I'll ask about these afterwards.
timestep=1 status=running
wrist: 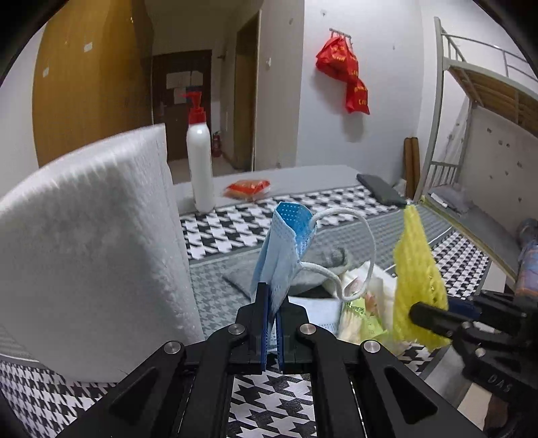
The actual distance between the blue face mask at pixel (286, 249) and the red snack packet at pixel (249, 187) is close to 30.0 centimetres.
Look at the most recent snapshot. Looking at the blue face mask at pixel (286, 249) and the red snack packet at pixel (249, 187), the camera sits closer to the blue face mask.
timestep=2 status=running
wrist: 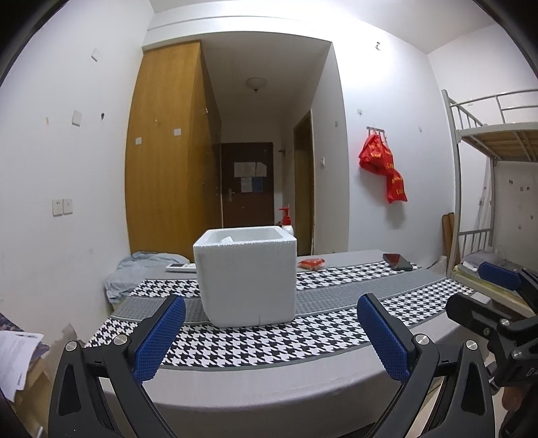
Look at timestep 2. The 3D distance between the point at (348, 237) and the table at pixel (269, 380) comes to 155.0 centimetres.
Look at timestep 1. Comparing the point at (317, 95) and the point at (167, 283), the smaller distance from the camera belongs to the point at (167, 283).
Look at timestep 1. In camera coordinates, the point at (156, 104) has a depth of 260.0 centimetres.
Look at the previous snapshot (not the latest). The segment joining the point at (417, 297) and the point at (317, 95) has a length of 142.9 centimetres.
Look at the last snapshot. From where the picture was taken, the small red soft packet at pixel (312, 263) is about 64.9 centimetres away.
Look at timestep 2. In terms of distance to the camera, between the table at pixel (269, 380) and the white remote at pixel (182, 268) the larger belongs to the white remote.
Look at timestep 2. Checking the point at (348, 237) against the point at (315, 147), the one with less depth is the point at (348, 237).
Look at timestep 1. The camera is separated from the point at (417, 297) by 11.8 centimetres.
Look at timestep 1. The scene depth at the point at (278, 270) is 9.7 centimetres.
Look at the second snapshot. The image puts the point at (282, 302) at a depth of 35.9 centimetres.
